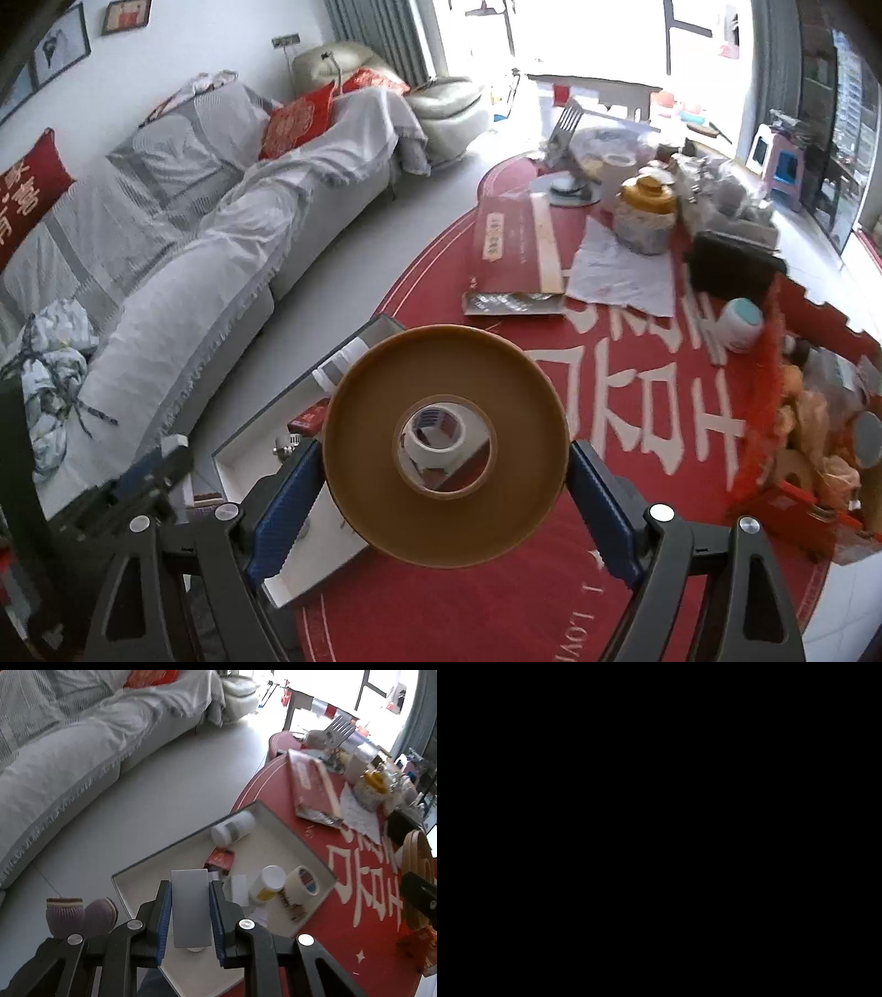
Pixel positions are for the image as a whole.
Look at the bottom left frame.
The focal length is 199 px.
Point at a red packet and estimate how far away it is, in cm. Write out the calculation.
Position in the image: (220, 859)
Edge pixels: (207, 857), (233, 863)
Apparent size = √((233 − 207)² + (863 − 857)²) = 27 px
Real size ≈ 3.7 cm
Depth = focal length × real size / apparent size = 199 × 3.7 / 27 = 27.3 cm
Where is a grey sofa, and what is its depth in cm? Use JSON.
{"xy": [48, 772], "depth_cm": 53.1}
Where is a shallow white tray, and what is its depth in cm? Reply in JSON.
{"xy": [278, 839], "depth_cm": 32.9}
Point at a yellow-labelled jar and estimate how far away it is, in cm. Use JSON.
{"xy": [269, 881], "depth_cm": 21.5}
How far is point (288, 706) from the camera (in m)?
1.422
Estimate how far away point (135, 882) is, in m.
0.284
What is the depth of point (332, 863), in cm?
30.1
